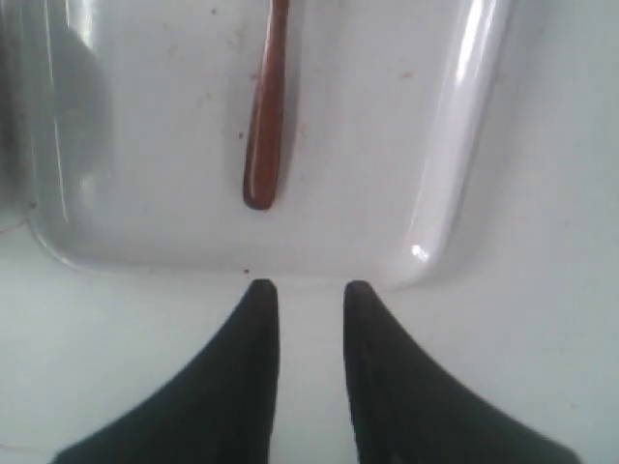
What's the camera depth reading for the tray located at (464, 127)?
A. 0.111 metres
B. 0.055 metres
C. 0.027 metres
D. 0.225 metres
D
What's the camera depth reading for the spoon located at (268, 127)?
A. 0.216 metres
B. 0.388 metres
A
What's the camera depth reading for point (200, 275)?
A. 0.462 metres
B. 0.241 metres
C. 0.884 metres
D. 0.126 metres
B
What's the camera depth reading for point (399, 77)?
A. 0.348 metres
B. 0.216 metres
C. 0.560 metres
D. 0.134 metres
B
What's the camera depth reading for point (405, 166)?
A. 0.491 metres
B. 0.229 metres
C. 1.052 metres
B
